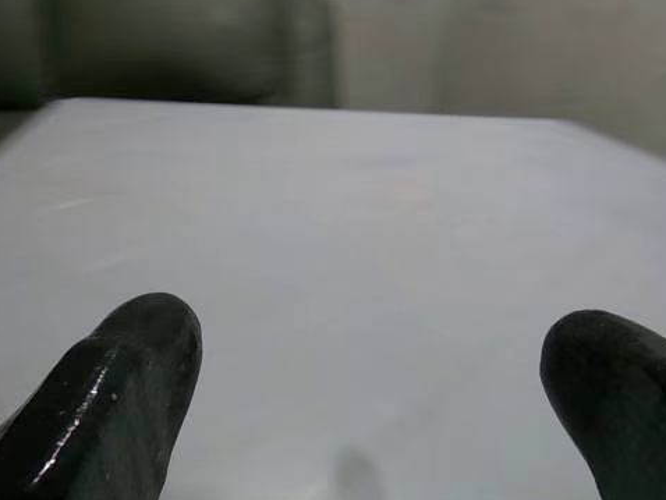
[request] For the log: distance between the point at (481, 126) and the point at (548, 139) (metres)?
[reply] Around 0.098 m, point to point.
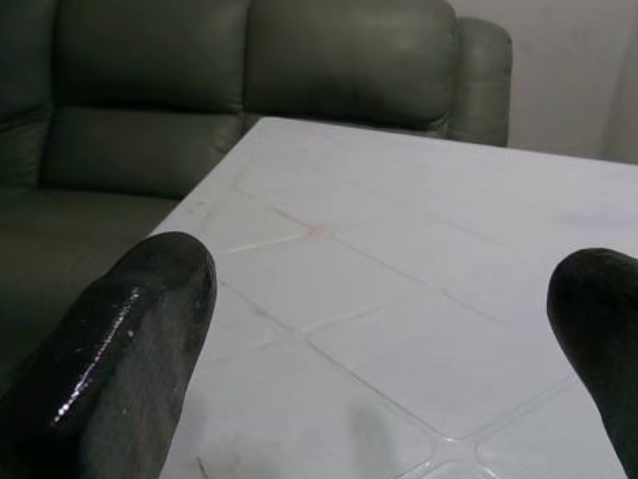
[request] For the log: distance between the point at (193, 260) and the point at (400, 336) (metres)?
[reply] Around 0.253 m, point to point.
